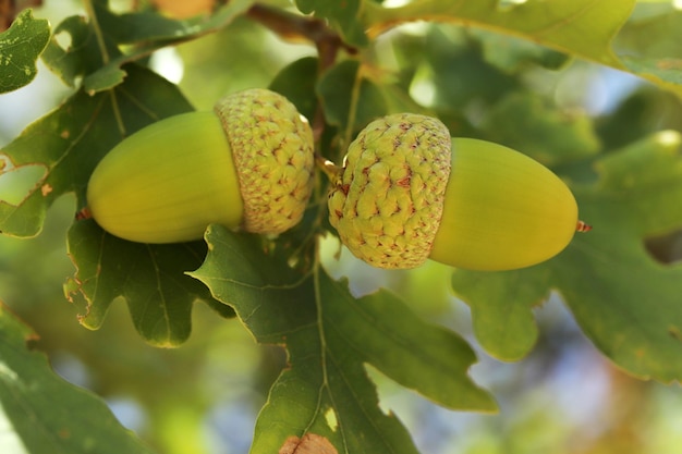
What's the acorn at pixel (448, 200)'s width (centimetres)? 1.4
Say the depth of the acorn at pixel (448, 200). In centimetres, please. 13.7
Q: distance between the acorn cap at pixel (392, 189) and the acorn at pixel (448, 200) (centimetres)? 0.7
